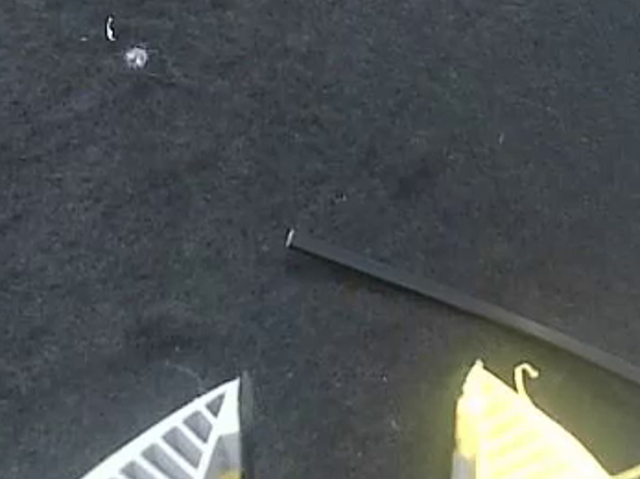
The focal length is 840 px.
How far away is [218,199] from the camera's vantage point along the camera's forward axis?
219 millimetres

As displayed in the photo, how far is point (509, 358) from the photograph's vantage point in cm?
22.1

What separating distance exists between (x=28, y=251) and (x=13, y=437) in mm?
44

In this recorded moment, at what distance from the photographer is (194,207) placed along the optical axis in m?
0.216

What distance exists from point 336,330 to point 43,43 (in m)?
0.110

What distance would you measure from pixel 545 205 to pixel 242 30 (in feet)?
0.343

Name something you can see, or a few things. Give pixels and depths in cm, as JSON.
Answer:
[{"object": "black table", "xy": [323, 56], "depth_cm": 25.6}]

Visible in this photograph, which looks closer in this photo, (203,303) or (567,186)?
(203,303)

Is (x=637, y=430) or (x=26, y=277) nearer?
(x=26, y=277)

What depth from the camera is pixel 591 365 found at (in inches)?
8.97

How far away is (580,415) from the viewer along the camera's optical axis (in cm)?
21.8

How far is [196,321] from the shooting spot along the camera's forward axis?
20.0cm

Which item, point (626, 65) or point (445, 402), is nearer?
point (445, 402)

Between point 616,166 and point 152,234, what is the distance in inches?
5.96

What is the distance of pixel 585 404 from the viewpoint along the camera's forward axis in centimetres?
22.1

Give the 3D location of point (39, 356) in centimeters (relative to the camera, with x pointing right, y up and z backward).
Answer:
(-6.2, -2.6, -18.5)

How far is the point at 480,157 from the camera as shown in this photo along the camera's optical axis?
254 mm

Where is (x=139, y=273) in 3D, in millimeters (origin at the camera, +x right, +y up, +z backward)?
(-43, -8, -202)
